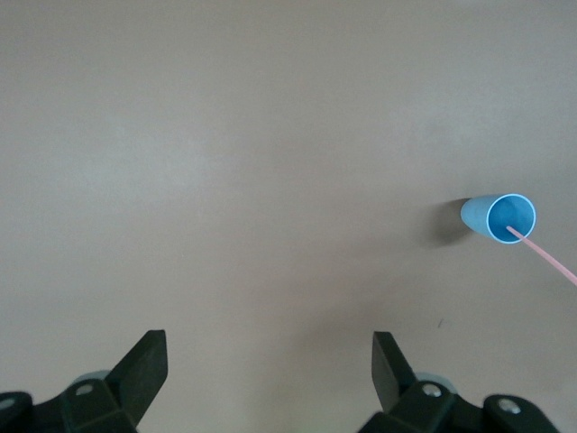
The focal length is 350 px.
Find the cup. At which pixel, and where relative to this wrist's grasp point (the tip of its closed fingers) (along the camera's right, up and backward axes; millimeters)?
(502, 216), offset (372, 70, -430)

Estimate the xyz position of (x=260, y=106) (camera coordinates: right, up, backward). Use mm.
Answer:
(-54, 195, -601)

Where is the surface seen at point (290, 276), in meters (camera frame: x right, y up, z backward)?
(-0.001, -0.102, -0.637)

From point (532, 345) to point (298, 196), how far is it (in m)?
0.535

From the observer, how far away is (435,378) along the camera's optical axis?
2.176ft

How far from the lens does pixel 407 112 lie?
61.0 cm

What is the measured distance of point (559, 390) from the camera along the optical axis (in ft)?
2.231

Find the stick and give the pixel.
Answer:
[552, 262]

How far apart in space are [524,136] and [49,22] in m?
0.839

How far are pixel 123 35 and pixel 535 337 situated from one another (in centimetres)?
92.7

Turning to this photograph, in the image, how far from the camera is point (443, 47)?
0.600 m

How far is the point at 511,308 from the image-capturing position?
658 mm

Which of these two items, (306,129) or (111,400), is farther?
(306,129)

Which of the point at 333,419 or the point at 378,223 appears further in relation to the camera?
the point at 333,419

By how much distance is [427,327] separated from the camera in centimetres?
65.7

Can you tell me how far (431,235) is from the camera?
63.7cm

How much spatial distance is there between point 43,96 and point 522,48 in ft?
2.718

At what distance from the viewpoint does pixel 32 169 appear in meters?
0.600

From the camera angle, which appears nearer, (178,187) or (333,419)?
(178,187)
